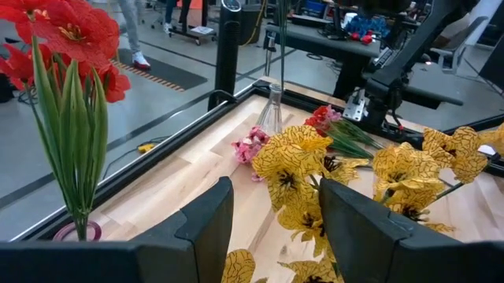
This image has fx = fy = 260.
Q: The yellow flower at (406, 168): nearer than 30 millimetres to the end effector's fingertips? (yes/no)
A: No.
Q: how far to strafe and how far to raise or lower to aim at the pink vase at (95, 229)
A: The lateral and vertical move bringing the gripper in line with the pink vase at (95, 229) is 160 millimetres to the left and 101 millimetres down.
Q: if the hand moves 200 millimetres straight ahead, does it still fall short of the pink vase at (95, 229)
(yes/no)
A: No.
